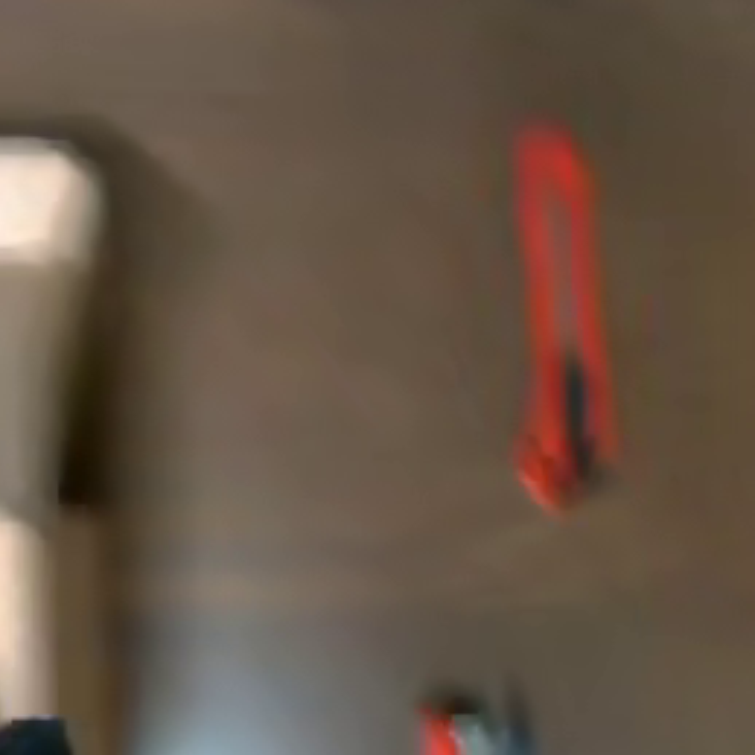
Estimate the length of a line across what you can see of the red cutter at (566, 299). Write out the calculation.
Physical size ≈ 15.4 cm
Endpoints: (566, 135), (566, 505)
Size in pixels = 505 - 135 = 370 px
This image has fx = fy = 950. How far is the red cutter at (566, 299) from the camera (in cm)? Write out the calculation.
Depth = focal length × physical size / size in pixels = 950 × 15.4 / 370 = 39.5 cm
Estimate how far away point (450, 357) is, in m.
0.383
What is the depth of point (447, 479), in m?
0.381
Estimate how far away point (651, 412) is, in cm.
39.7
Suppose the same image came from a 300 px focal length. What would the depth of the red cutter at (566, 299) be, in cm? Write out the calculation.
Depth = focal length × physical size / size in pixels = 300 × 15.4 / 370 = 12.5 cm
